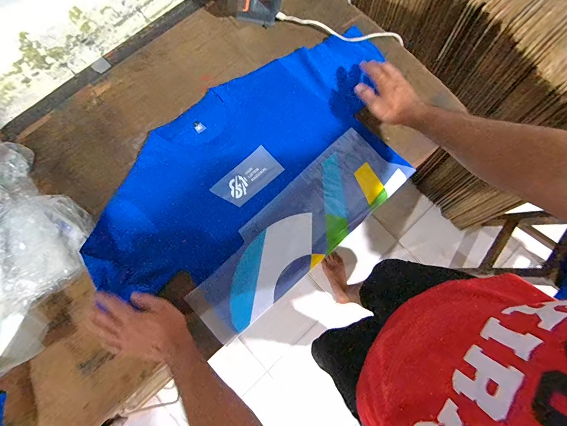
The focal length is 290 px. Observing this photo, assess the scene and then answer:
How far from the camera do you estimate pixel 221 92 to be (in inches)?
24.99

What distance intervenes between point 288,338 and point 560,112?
1187 mm

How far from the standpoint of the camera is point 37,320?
1.839ft

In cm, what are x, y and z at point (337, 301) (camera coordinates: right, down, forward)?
(23.9, 39.0, 130.9)

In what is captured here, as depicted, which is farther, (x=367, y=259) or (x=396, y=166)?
(x=367, y=259)

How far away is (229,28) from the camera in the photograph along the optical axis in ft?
2.218

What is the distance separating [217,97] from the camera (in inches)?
24.93

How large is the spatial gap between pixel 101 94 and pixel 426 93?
71.1cm

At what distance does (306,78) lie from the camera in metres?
0.632

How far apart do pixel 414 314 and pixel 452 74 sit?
698mm

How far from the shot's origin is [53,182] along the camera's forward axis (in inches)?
23.66

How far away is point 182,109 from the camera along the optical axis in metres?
0.633

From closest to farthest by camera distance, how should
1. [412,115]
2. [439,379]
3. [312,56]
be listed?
[439,379], [412,115], [312,56]

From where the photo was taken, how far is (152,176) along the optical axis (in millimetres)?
601

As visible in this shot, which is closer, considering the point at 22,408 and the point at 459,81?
the point at 22,408

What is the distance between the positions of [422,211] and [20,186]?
54.97 inches

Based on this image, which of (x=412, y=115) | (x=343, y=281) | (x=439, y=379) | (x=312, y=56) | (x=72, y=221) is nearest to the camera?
(x=439, y=379)

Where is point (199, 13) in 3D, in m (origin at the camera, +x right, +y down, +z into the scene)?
(-0.197, -0.471, 0.680)

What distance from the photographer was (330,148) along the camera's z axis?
608 mm

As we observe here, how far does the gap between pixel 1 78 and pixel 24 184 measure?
20.7cm

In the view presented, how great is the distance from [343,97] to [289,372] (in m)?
1.155

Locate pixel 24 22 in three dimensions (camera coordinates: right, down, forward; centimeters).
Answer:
(-46.5, -34.3, 52.7)

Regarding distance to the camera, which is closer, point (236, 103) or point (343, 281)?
point (236, 103)
